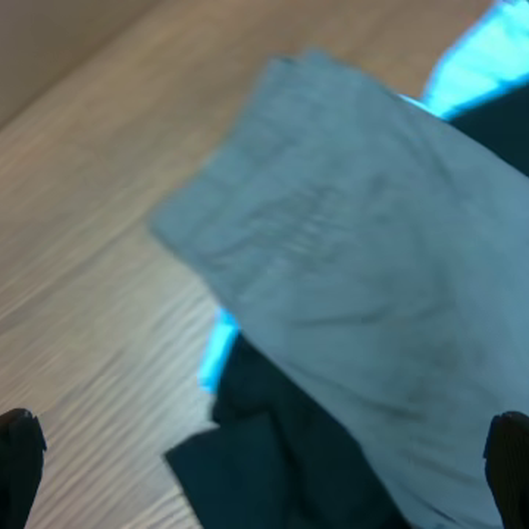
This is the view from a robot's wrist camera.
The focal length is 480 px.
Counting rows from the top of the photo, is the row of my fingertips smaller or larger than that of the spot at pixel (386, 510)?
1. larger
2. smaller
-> 2
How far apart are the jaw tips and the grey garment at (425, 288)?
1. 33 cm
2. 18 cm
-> 1
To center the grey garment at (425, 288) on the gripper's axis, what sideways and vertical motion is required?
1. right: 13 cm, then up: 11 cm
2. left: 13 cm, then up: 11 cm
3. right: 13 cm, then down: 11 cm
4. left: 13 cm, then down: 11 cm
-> 3
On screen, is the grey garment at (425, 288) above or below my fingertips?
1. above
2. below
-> 1
